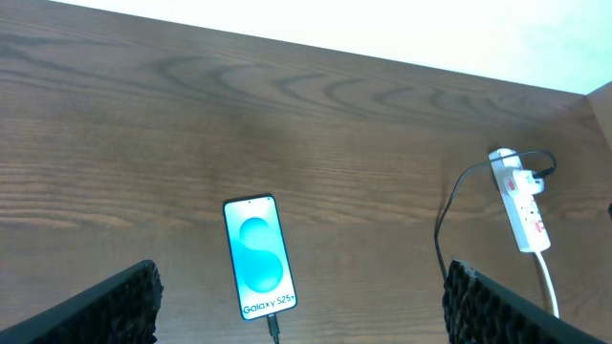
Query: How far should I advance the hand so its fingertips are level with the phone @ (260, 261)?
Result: ~256 millimetres
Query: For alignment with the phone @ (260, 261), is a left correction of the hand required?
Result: Yes
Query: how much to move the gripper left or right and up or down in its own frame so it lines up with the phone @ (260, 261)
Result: 65 millimetres left, 223 millimetres down
